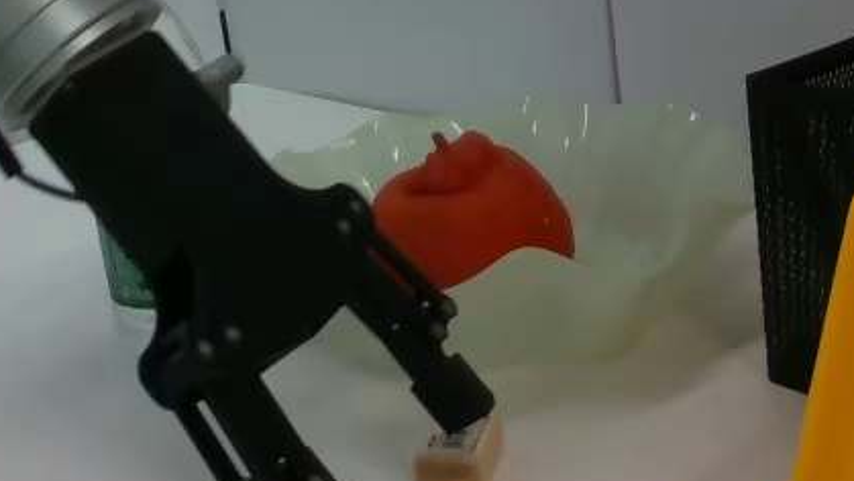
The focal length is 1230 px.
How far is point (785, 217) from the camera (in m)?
0.408
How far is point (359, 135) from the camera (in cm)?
60.9
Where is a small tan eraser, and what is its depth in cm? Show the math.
Location: (461, 459)
Opposite edges: (416, 455), (500, 455)
Size in pixels = 500 - 416 = 84 px
Physical size ≈ 2.9 cm
Depth = focal length × physical size / size in pixels = 1230 × 2.9 / 84 = 42.5 cm
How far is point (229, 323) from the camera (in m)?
0.311
